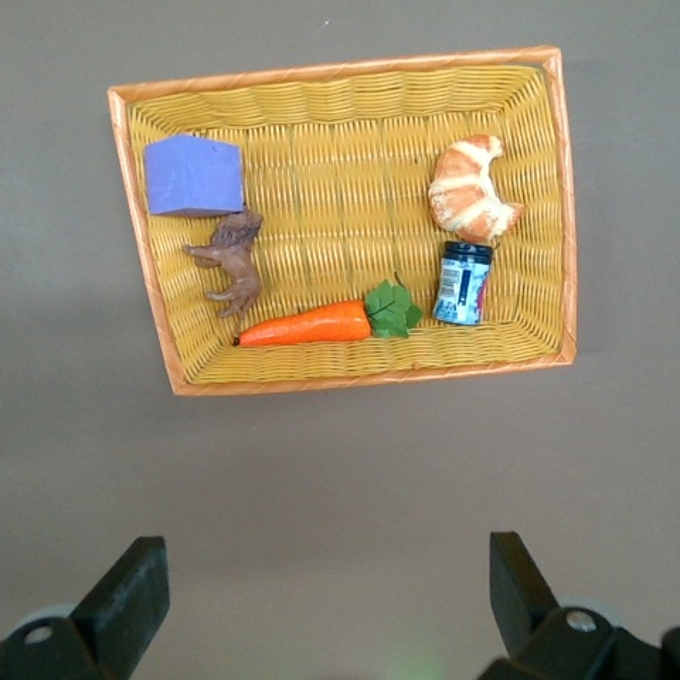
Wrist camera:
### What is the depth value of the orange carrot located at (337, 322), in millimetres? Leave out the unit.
545

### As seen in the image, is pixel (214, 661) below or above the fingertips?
below

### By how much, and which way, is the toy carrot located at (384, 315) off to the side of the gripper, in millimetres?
right: 32

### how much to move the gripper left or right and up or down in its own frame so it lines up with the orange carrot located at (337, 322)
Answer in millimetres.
left: 14 and up: 35

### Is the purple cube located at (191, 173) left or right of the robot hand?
left

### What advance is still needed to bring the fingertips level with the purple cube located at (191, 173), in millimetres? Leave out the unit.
321

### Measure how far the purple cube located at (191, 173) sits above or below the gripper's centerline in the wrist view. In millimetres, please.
up: 167

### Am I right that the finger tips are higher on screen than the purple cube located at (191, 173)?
no

